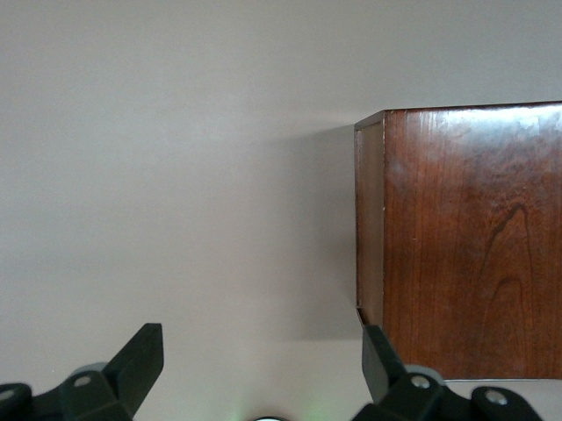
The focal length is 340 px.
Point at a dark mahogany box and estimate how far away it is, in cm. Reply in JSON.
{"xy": [465, 238], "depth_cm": 40.1}
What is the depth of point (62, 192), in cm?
63.3
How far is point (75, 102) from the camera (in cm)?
60.1
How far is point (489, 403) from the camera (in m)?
0.09
